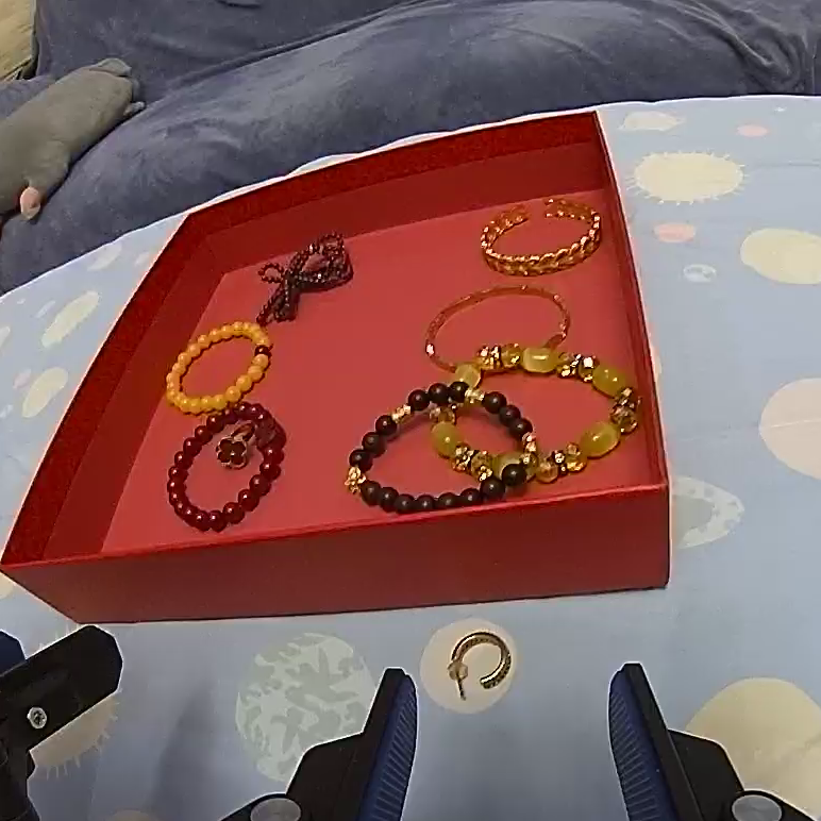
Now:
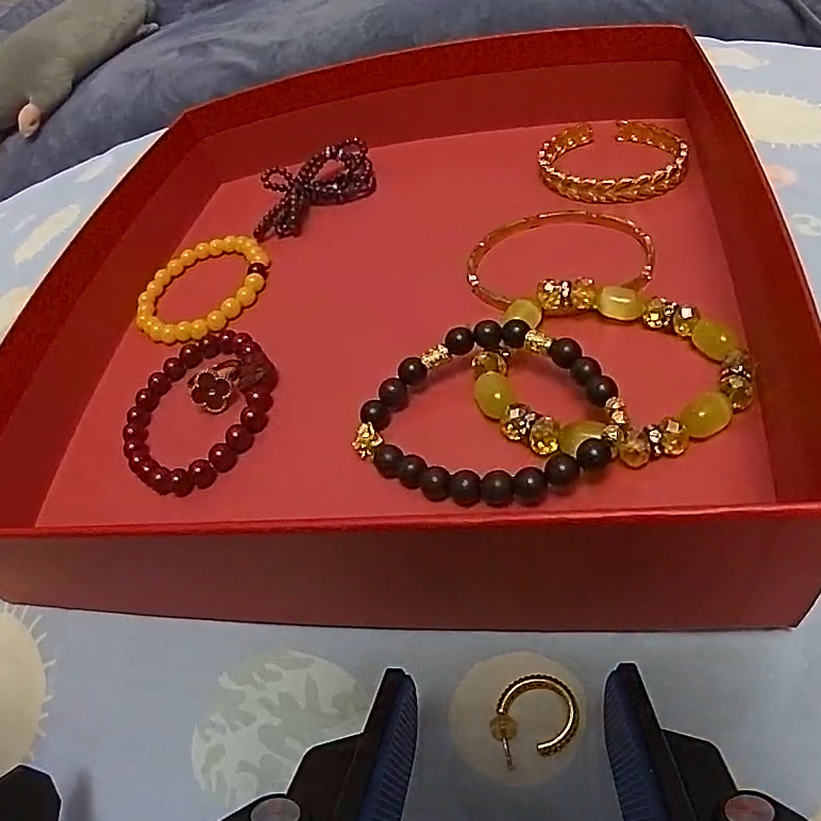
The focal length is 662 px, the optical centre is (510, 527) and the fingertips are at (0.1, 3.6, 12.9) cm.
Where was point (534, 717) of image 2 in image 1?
[479, 662]
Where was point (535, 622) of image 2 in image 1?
[479, 595]
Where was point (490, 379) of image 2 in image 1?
[442, 427]
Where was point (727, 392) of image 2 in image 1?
[615, 421]
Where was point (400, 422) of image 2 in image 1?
[379, 464]
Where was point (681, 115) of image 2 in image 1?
[599, 187]
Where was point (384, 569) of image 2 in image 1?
[371, 566]
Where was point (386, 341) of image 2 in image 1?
[365, 402]
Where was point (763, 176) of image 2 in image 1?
[632, 258]
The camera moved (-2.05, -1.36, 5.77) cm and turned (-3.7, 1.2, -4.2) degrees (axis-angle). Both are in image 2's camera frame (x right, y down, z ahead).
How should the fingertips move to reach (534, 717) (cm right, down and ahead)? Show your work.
In image 1: (479, 662)
Lens distortion: small
Without the rotation = (479, 662) rotated by (3.7, -1.2, 4.2) degrees = (457, 615)
Shift in y = 615 - 717 = -102 px
Pixels from centre = 615 - 527 = 88 px
Depth = (focal length * move down - pixels from centre * move ahead) / shift = (662 * (-1.36) - 88 * 5.77) / (-102) = (-900.32 - 507.76) / (-102) = -1408.08 / (-102) = 13.8 cm
Right of the camera = (x - centre x) * depth / focal length = (534 - 510) * 13.8 / 662 = 0.5 cm
Down from the camera = (y - centre y) * depth / focal length = (717 - 527) * 13.8 / 662 = 4.0 cm
From the fingertips = (right, down, depth) - fingertips = (0.5, 4.0, 13.8) - (0.1, 3.6, 12.9) = (0.4, 0.4, 0.9) cm
If I closed now, would that point be between the fingertips? maybe
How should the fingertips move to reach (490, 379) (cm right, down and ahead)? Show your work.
In image 1: (442, 427)
Lens distortion: small
Without the rotation = (442, 427) rotated by (3.7, -1.2, 4.2) degrees = (436, 377)
Shift in x = 436 - 490 = -54 px
Pixels from centre = 436 - 510 = -74 px
Depth = (focal length * move right - pixels from centre * move ahead) / shift = (662 * (-2.05) - (-74) * 5.77) / (-54) = (-1357.1 - (-426.98)) / (-54) = -930.12 / (-54) = 17.2 cm
Right of the camera = (x - centre x) * depth / focal length = (490 - 510) * 17.2 / 662 = -0.5 cm
Down from the camera = (y - centre y) * depth / focal length = (379 - 527) * 17.2 / 662 = -3.8 cm
From the fingertips = (right, down, depth) - fingertips = (-0.5, -3.8, 17.2) - (0.1, 3.6, 12.9) = (-0.6, -7.4, 4.3) cm
If I closed now, would that point be between the fingertips? no
